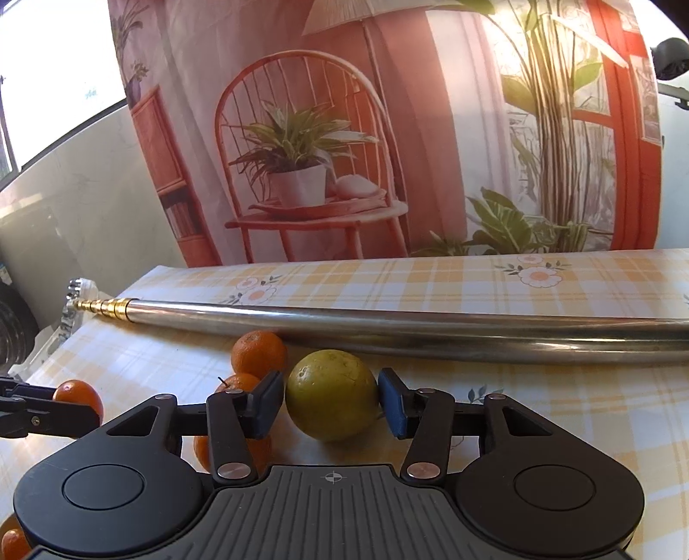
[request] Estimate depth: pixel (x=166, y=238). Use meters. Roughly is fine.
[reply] About 1.14 meters.
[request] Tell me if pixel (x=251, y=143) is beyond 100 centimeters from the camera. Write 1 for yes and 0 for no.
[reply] 0
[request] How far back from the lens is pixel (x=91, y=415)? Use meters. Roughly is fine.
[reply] Estimated at 0.13 meters.
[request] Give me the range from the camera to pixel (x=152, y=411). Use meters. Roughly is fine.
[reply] That's 0.08 meters.
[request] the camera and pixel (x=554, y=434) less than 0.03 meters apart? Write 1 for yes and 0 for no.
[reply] 0
